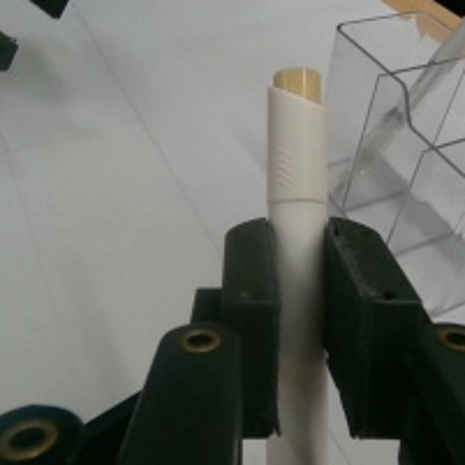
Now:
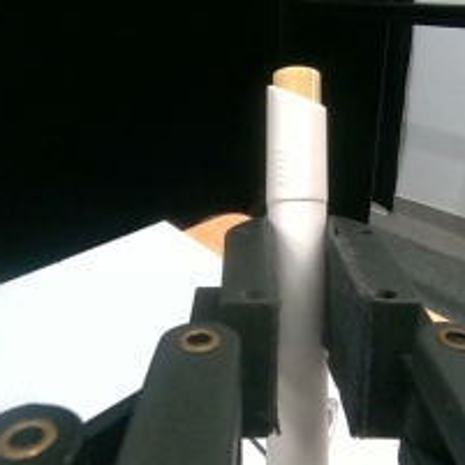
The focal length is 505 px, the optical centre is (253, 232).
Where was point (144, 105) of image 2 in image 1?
out of view
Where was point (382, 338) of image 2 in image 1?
on the gripper
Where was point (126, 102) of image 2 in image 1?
out of view
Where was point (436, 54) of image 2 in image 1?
out of view
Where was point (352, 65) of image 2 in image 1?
out of view
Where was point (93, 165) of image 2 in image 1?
out of view
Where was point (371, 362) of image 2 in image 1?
on the gripper
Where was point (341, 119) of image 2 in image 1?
out of view
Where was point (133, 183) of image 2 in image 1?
out of view
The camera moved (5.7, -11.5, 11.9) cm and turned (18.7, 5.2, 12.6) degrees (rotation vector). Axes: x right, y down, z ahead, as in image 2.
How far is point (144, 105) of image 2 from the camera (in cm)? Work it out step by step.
Match in image 1: out of view, so can't triangulate
Depth ≈ 101.6 cm
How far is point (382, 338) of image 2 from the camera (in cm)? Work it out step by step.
Match in image 1: it moves with the camera, so can't triangulate
Depth ≈ 7.3 cm
